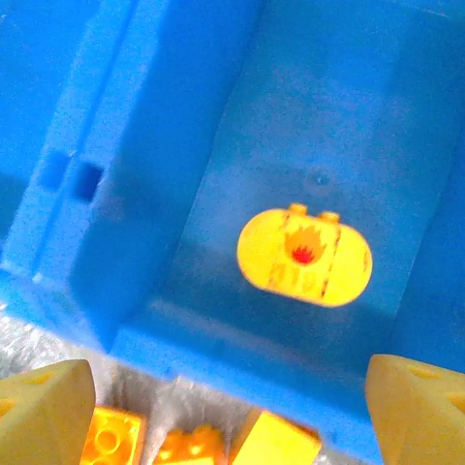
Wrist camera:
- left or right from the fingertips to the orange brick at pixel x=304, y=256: Right.
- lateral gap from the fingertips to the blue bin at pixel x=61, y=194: 49 mm to the left.
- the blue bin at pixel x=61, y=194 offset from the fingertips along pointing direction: 34 mm.
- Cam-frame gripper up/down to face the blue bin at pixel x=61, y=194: Up.
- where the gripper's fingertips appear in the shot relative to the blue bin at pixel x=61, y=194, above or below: Below.
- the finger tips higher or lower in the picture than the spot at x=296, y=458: Higher.
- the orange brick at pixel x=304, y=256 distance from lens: 177 mm.
